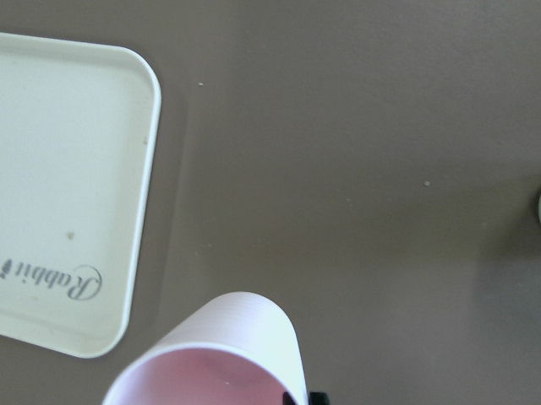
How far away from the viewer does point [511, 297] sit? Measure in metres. 0.239 m.
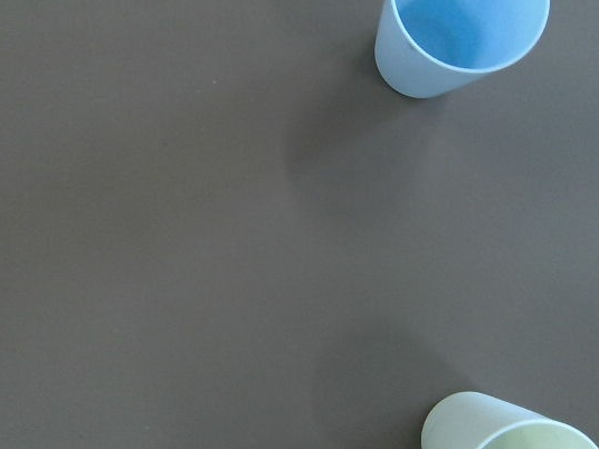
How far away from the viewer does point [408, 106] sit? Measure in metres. 0.318 m.
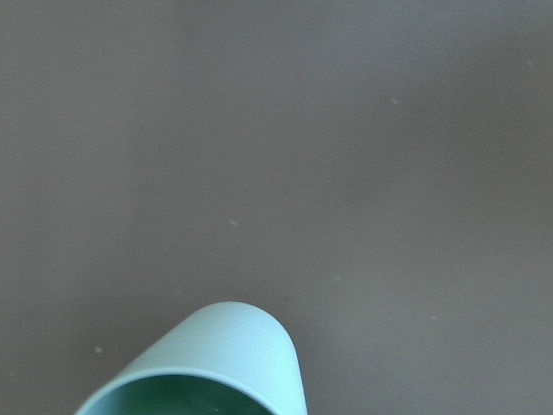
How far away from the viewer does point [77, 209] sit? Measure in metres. 0.222 m.
